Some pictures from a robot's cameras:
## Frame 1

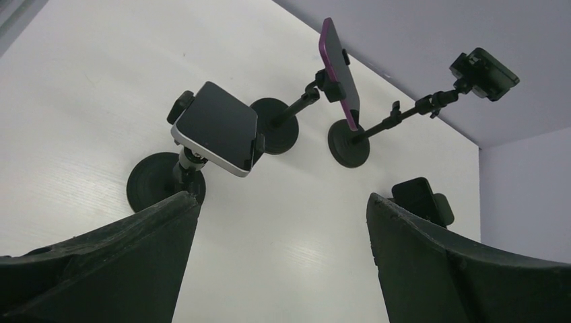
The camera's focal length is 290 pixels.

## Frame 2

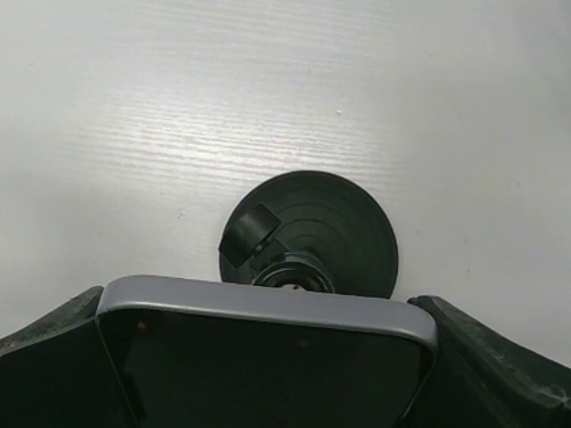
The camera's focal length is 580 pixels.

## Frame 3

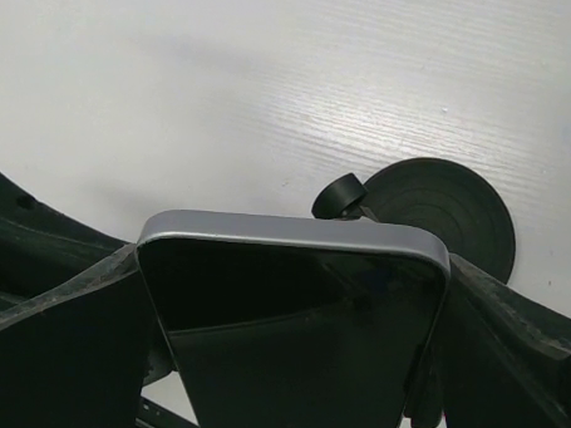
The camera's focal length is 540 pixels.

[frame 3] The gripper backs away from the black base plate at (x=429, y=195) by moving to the left.
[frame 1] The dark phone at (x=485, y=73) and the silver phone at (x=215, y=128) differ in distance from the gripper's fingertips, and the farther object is the dark phone.
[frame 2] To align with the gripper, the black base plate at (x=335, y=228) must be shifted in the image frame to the left.
